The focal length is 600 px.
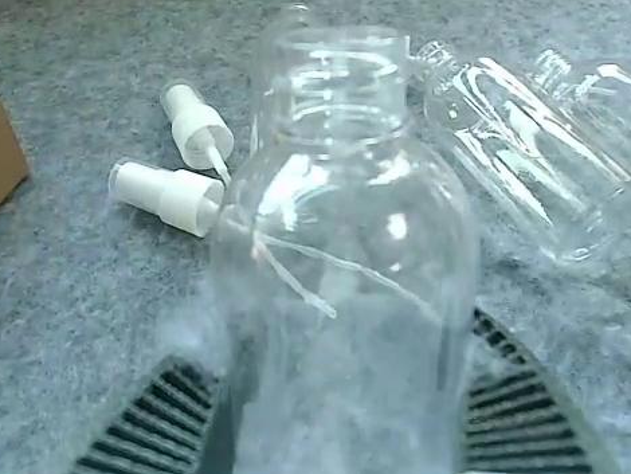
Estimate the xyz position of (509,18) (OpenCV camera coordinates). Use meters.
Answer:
(0.110, -0.124, 0.348)

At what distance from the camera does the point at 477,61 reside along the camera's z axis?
323 millimetres

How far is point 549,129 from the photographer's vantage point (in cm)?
29.0

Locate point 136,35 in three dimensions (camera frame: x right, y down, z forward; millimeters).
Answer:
(-100, -112, 333)

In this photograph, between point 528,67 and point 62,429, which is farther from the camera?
point 528,67

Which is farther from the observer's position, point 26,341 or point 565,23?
point 565,23

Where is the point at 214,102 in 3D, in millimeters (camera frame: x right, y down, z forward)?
(-51, -67, 300)

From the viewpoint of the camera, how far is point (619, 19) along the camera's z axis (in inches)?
13.74

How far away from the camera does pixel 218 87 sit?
0.306 meters

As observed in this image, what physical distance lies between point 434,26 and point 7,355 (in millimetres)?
271

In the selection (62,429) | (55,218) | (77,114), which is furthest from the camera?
(77,114)

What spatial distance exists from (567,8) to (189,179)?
0.250 metres

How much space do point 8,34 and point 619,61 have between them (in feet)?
1.085

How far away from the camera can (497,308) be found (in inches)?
9.02

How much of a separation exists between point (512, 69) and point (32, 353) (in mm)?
262

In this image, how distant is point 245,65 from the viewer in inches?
12.53

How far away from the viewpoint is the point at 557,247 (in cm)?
24.8

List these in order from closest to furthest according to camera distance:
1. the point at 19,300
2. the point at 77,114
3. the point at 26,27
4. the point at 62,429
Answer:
the point at 62,429 → the point at 19,300 → the point at 77,114 → the point at 26,27

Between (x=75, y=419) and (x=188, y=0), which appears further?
(x=188, y=0)

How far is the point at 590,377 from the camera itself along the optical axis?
0.701ft

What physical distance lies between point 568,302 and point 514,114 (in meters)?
0.105

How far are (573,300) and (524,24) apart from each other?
0.182 meters

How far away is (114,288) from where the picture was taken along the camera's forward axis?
23.0cm
